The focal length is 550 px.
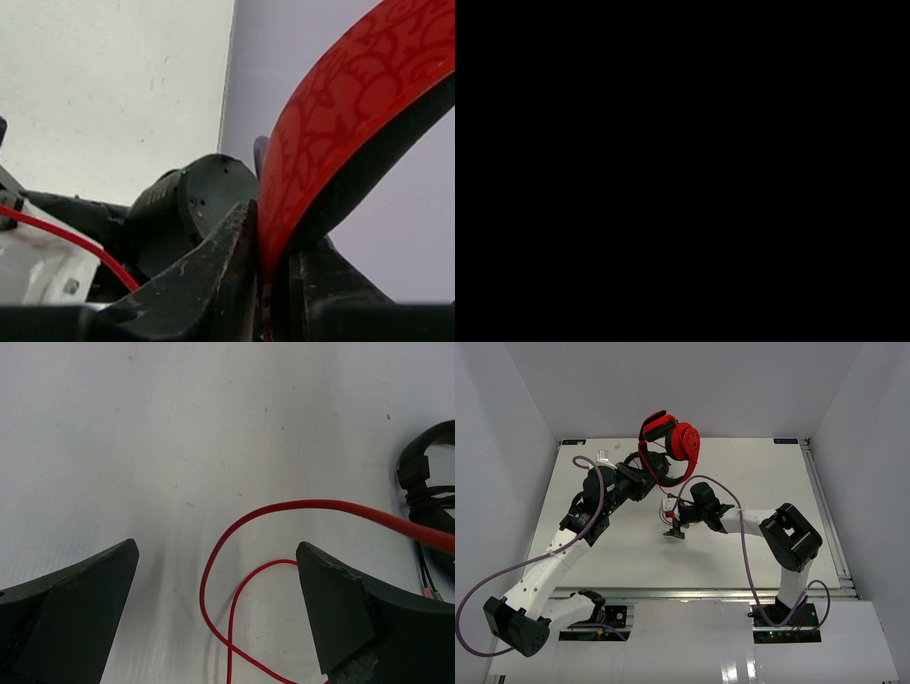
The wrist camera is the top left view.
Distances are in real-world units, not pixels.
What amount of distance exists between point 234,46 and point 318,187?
84.5 cm

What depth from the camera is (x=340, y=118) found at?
3.81 inches

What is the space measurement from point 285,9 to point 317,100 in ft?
2.73

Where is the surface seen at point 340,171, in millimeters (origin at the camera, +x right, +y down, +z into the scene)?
(21, 0, 100)

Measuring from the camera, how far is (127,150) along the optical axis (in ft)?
2.08

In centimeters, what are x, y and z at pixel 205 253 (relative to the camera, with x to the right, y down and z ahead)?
(-0.4, 1.5, 10.3)

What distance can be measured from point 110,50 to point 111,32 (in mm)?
19

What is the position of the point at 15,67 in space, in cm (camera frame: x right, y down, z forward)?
(-17.9, -8.9, 48.4)

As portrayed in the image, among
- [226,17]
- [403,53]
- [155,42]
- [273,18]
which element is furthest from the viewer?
[273,18]

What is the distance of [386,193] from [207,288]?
75.3 centimetres

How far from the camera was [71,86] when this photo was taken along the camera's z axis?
0.55 m

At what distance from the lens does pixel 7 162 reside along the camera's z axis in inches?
19.09

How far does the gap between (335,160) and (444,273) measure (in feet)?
2.40

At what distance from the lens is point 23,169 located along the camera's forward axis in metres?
0.50

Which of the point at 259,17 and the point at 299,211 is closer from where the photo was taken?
the point at 299,211

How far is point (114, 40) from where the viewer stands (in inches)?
23.46

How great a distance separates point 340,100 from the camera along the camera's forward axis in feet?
0.32

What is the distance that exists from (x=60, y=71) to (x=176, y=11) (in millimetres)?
224

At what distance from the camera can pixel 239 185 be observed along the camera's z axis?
282 mm

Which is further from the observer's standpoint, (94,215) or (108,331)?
(94,215)

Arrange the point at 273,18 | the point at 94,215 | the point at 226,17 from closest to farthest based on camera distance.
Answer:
the point at 94,215 < the point at 226,17 < the point at 273,18

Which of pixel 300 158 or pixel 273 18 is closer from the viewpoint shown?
pixel 300 158

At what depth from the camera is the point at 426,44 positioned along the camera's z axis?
87mm
